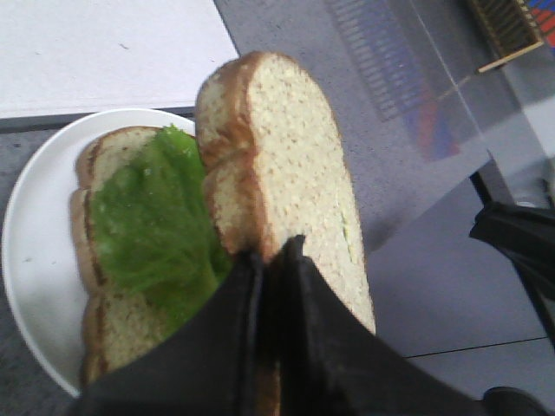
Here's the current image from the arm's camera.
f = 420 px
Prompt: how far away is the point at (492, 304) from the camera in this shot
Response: about 101.3 cm

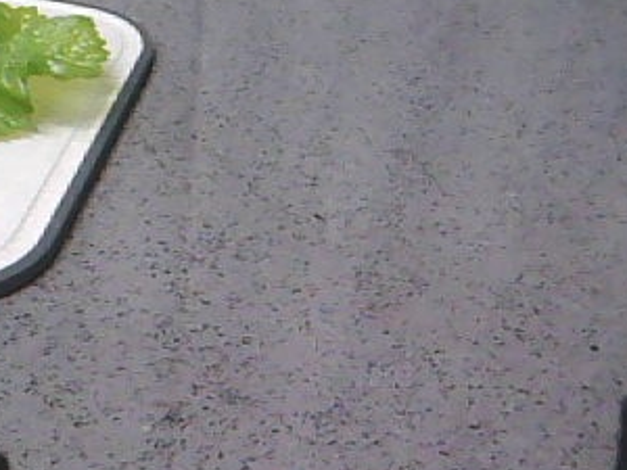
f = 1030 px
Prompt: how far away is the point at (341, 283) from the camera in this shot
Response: about 40.9 cm

